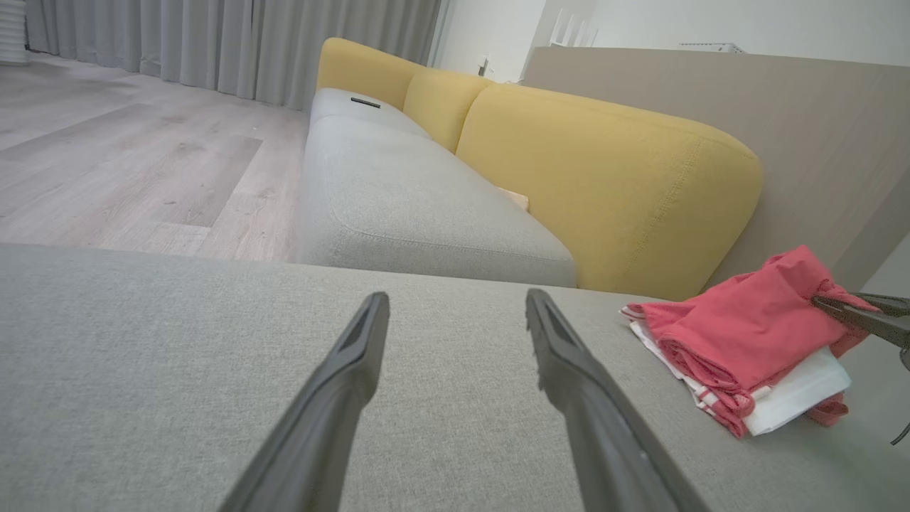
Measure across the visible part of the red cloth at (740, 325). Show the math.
Real span ≈ 17.6 cm
Opposite edges: (683, 372), (820, 262)
Span in pixels = √((820 - 683)² + (372 - 262)²) = 176 px
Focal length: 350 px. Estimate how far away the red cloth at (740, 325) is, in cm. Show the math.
Depth = focal length · real span / span in pixels = 350 · 17.6 / 176 = 35.0 cm
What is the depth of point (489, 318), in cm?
36.2
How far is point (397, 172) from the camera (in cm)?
81.1
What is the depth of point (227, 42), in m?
2.730
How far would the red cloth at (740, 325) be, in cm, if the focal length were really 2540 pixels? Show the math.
Depth = focal length · real span / span in pixels = 2540 · 17.6 / 176 = 254.0 cm
